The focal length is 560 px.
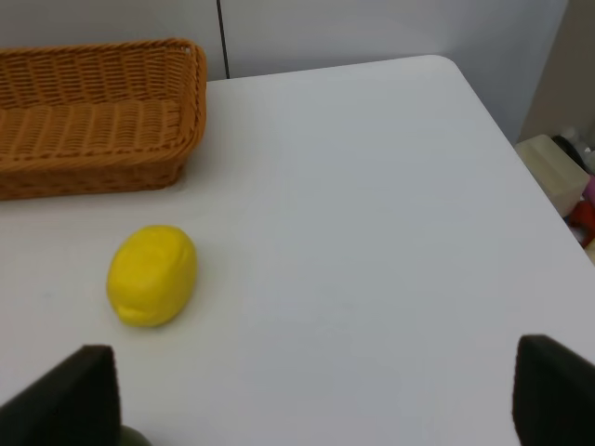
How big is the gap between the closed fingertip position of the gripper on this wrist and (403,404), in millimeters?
287

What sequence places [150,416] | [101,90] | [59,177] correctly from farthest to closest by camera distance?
[101,90] → [59,177] → [150,416]

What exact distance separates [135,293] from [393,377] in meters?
0.192

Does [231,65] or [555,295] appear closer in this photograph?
[555,295]

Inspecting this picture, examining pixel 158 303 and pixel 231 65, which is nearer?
pixel 158 303

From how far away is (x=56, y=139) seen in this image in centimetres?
59.5

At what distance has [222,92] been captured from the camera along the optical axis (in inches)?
26.00

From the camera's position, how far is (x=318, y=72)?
0.688m

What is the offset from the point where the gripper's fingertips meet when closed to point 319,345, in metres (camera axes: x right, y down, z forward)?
(0.013, 0.058, 0.299)

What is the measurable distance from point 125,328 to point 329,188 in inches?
8.97

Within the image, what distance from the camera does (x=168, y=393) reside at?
1.293 feet

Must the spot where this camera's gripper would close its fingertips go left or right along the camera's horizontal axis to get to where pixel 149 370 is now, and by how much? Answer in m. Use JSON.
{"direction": "left", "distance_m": 0.110}

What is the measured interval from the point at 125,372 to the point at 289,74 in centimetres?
41.9

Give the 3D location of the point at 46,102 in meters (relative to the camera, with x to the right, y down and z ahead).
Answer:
(-0.281, -0.140, 0.639)

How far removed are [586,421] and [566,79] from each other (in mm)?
769

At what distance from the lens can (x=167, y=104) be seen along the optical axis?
63.8 cm

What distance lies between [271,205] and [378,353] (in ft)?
0.590

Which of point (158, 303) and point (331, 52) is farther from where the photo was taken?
point (331, 52)

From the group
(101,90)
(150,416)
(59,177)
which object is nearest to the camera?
(150,416)

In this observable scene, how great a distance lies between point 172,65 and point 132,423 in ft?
1.301

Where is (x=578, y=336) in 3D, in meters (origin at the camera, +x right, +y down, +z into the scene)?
(0.209, 0.081, 0.418)

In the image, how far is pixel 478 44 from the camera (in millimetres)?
708

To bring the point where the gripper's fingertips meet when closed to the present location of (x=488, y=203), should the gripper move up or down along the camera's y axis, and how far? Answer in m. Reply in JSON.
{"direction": "up", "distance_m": 0.053}

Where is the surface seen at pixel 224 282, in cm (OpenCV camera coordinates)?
(-5.9, 4.6, 46.1)

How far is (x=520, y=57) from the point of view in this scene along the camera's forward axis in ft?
2.377

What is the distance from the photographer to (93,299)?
452 millimetres

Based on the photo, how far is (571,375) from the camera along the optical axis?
0.097 metres
